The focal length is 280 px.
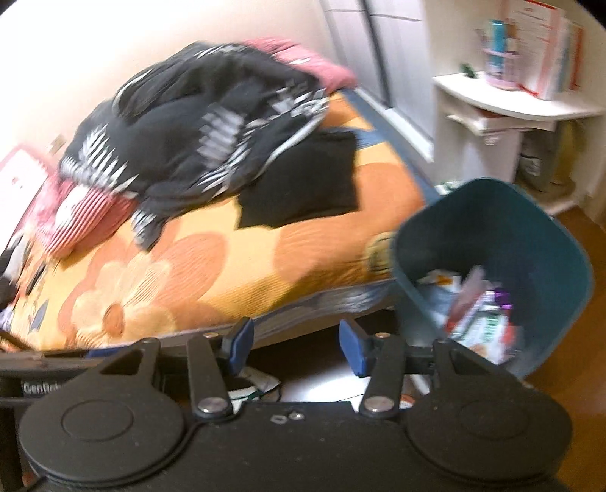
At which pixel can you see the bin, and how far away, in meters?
[537,226], 0.279 meters

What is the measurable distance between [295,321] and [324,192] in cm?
23.8

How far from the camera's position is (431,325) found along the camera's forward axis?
0.814ft

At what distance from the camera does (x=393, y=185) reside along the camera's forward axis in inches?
17.08

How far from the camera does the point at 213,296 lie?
1.471 feet

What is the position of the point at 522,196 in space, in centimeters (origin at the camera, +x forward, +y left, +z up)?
(28.3, -30.0, 8.3)

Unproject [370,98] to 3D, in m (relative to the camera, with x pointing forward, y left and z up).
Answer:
(1.228, -0.364, 0.806)

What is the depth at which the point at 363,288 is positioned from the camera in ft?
1.498

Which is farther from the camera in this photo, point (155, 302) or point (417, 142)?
point (417, 142)

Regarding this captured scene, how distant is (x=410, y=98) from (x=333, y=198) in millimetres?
784

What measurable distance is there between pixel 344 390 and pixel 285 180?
510 mm

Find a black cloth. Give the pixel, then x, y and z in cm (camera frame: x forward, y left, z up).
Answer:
(303,181), at (44.6, -0.8, 12.5)

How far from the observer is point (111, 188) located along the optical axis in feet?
1.889

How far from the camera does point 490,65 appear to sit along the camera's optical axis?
1.473 ft

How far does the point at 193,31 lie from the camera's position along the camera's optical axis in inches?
44.06

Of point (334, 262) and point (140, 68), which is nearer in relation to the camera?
point (334, 262)

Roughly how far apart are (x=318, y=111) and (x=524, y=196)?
398 mm

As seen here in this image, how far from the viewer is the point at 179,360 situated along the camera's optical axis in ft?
0.269

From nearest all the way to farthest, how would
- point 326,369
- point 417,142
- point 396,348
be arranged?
1. point 396,348
2. point 326,369
3. point 417,142
